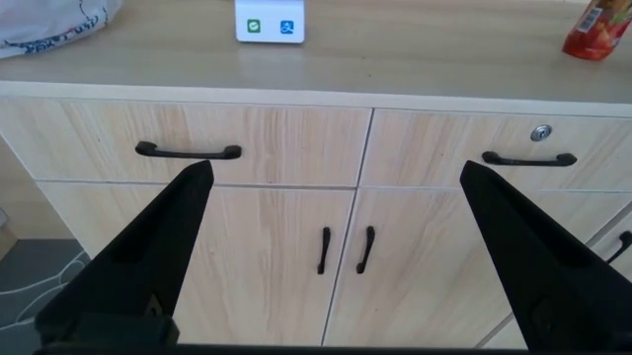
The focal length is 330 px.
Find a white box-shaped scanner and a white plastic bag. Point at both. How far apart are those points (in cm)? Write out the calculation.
White box-shaped scanner: at (271, 20), depth: about 44.4 cm
White plastic bag: at (49, 24), depth: about 40.4 cm
Offset across the image: about 27.2 cm
Depth offset = 44.4 - 40.4 = 4.0 cm
Straight-line distance = sqrt(offset across the image^2 + depth offset^2) = sqrt(27.2^2 + 4.0^2) = 27.5 cm
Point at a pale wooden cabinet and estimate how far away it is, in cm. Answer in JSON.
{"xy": [286, 128], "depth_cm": 40.6}
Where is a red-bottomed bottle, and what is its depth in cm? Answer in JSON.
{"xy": [597, 35], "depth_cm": 48.7}
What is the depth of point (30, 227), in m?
1.26
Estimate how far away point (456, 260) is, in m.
0.62
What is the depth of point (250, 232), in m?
0.54
